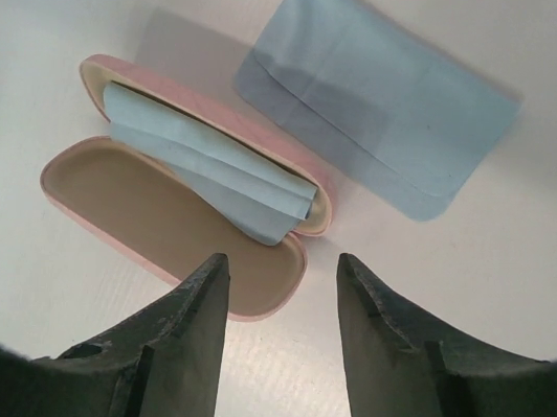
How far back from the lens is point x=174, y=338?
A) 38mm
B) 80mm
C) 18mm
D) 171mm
B)
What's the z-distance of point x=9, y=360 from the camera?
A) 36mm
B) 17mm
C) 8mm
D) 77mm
A)
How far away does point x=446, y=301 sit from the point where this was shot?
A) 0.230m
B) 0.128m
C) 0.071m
A)
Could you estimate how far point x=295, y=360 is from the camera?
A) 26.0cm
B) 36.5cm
A)
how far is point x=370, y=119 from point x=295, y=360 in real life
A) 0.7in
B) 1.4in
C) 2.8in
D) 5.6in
D)
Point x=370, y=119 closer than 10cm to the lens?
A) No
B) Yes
A)
